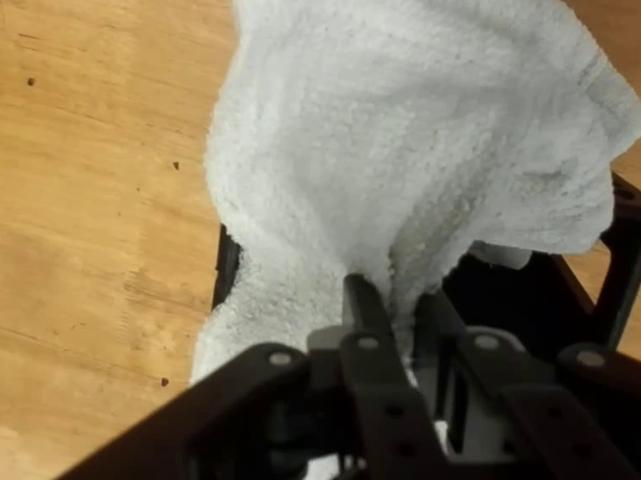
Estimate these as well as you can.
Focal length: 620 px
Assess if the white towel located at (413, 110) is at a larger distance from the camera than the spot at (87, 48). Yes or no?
No

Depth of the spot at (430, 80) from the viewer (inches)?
Its depth is about 6.3 inches.

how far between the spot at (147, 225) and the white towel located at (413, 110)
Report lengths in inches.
roughly 9.4 inches

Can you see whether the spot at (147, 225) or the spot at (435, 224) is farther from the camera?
The spot at (147, 225) is further.

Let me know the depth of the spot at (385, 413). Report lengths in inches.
It's roughly 3.9 inches from the lens.

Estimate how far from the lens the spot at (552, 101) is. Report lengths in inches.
6.4 inches or so.

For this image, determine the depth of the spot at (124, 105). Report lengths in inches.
Around 13.2 inches.

